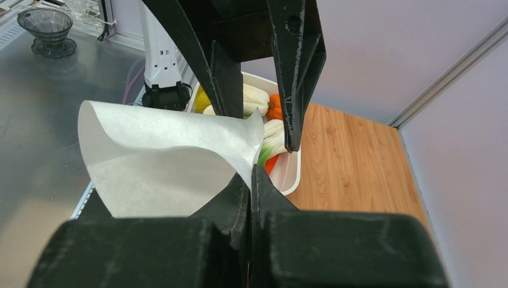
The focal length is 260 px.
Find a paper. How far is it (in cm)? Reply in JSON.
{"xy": [191, 142], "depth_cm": 12.9}
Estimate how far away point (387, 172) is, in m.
0.77
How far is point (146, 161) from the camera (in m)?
0.14
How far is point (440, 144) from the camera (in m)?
0.76
